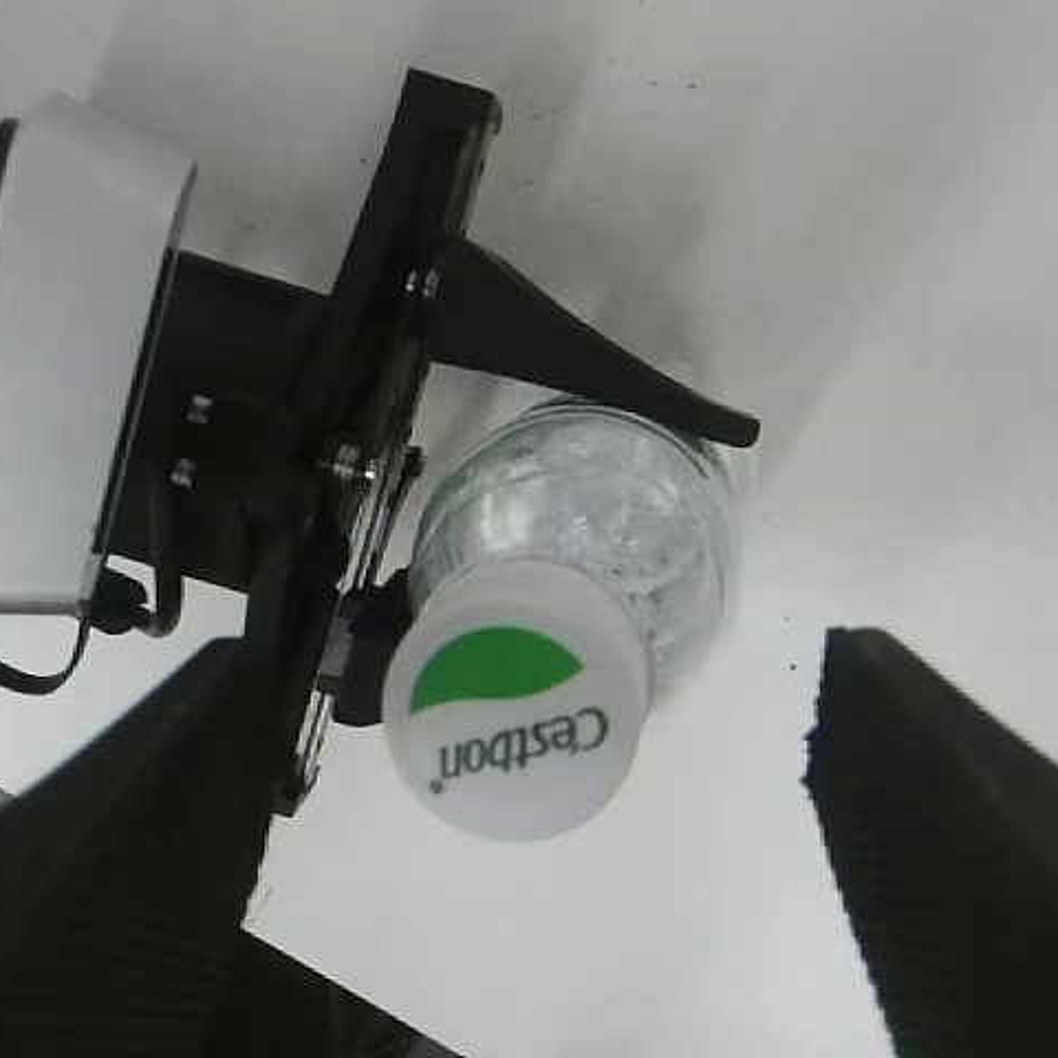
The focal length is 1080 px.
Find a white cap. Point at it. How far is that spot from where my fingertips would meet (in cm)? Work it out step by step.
Where the fingertips would meet: pixel (546, 715), depth ~ 12.1 cm
White cap: pixel (519, 671), depth ~ 13.0 cm
Ahead = object depth - fingertip depth = 13.0 - 12.1 = 0.9 cm
Right of the fingertips ~ -0.3 cm
Down from the fingertips ~ -0.3 cm
Straight-line distance = sqrt(ahead**2 + right**2 + down**2) = sqrt(0.9**2 + (-0.3)**2 + (-0.3)**2) = 1.0 cm
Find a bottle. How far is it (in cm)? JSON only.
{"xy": [574, 574], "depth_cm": 14.4}
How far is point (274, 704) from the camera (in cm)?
25.7
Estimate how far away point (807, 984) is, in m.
0.34
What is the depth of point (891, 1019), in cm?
10.2
